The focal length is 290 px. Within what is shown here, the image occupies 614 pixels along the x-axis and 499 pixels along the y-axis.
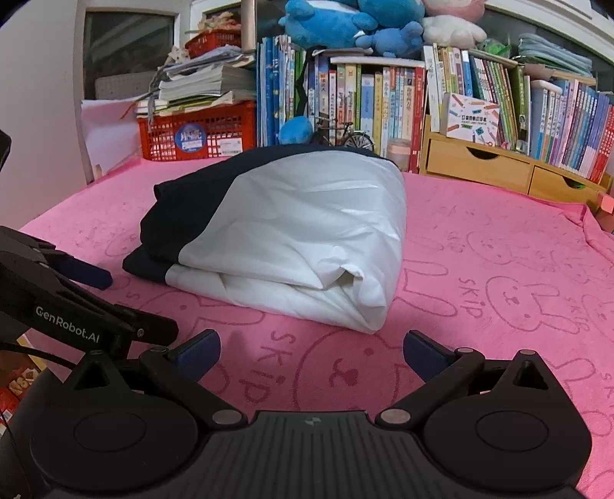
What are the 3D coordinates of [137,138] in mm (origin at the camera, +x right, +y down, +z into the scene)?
(-480, -351, 627)

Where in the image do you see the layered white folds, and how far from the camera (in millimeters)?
(307, 280), 177 millimeters

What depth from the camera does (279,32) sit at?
0.515 m

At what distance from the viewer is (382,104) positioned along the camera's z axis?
0.519 meters

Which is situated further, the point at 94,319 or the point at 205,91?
the point at 205,91

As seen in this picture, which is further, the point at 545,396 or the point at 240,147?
the point at 240,147

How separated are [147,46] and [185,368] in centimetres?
94.4

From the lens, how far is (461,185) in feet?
1.571

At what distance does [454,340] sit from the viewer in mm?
175

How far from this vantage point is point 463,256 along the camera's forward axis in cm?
26.6

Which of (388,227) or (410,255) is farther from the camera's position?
(410,255)

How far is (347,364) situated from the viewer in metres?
0.160

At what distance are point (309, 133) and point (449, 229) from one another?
35.1 cm

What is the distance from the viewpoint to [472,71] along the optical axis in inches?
17.11

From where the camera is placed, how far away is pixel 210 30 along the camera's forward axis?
1.591ft

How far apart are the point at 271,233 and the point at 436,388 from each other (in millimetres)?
161

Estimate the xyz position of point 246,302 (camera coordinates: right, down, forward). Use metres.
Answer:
(-0.045, 0.025, 0.193)

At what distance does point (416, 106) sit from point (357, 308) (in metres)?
0.482
